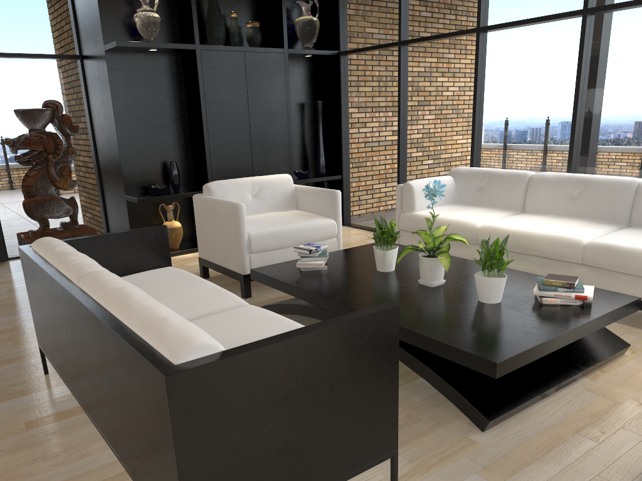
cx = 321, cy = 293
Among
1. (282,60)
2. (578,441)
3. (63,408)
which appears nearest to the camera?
(578,441)

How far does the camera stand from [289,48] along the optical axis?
6.43 metres

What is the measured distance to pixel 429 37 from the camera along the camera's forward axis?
5.37 meters

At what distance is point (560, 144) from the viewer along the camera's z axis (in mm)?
4601

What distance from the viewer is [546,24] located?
4.48 meters

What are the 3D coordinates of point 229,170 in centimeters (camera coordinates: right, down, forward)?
(-98, -133, 594)

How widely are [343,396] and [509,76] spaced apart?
13.5ft

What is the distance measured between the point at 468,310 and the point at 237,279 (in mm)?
2071

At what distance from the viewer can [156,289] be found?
9.53 ft

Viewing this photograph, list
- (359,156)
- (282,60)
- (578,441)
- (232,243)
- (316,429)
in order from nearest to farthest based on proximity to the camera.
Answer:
(316,429) < (578,441) < (232,243) < (282,60) < (359,156)

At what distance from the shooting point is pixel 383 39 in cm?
592

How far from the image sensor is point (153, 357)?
149 cm

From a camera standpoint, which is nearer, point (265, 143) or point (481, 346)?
point (481, 346)

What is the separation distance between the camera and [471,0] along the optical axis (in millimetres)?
4976

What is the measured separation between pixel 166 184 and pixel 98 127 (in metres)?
0.94

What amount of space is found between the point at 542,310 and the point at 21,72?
5540mm

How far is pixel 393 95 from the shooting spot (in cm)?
598

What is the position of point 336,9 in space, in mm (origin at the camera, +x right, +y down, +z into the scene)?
(185, -3292, 6400)

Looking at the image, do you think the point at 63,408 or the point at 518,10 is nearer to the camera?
the point at 63,408

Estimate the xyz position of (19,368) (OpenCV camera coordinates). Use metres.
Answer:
(-1.76, 0.44, 3.24)

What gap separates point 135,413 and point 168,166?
15.3 feet

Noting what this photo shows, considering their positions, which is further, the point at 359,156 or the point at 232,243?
the point at 359,156

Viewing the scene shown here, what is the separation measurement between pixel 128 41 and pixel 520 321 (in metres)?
4.34
